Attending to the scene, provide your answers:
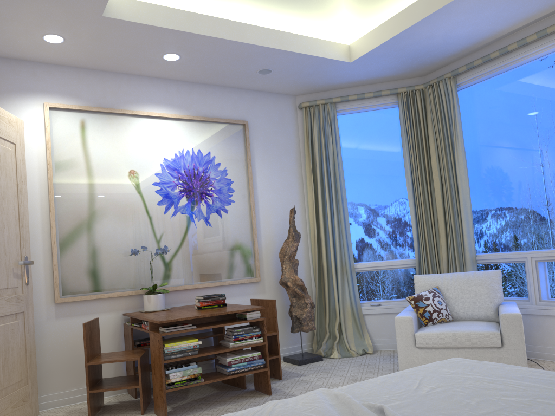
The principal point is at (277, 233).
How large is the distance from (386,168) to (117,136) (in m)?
2.43

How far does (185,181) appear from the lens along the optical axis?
4.02 m

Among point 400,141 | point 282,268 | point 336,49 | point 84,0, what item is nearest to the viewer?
point 84,0

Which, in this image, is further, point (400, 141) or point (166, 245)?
point (400, 141)

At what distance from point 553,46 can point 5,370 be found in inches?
167

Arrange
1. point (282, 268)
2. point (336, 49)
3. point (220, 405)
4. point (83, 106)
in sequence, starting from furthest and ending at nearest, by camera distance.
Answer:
point (282, 268), point (336, 49), point (83, 106), point (220, 405)

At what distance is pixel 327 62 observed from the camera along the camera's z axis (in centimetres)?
395

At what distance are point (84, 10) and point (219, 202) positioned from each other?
180 cm

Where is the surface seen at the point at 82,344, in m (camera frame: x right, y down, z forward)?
(-1.43, 0.81, 3.51)

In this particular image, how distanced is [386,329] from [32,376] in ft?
9.59

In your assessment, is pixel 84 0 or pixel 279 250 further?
pixel 279 250

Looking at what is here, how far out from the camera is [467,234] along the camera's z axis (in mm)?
4075

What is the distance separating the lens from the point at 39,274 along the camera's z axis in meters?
3.40

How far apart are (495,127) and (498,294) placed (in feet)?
4.65

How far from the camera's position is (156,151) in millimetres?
3920

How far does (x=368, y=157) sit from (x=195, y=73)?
1.78m

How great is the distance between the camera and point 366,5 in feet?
12.3

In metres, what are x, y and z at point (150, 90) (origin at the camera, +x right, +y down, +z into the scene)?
(-1.05, -1.18, 3.95)

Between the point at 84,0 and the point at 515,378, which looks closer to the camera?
the point at 515,378

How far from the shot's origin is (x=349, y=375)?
11.9 feet

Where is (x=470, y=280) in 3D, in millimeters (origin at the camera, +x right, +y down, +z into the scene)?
(1430, 346, 3563)

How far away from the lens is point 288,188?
15.0ft

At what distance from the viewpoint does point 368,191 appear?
4607 mm
